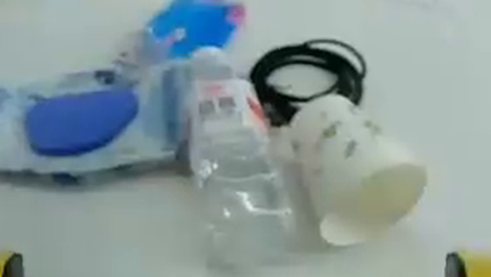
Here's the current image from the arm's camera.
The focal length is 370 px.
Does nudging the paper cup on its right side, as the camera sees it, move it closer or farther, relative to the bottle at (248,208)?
closer
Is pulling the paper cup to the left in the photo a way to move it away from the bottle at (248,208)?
no
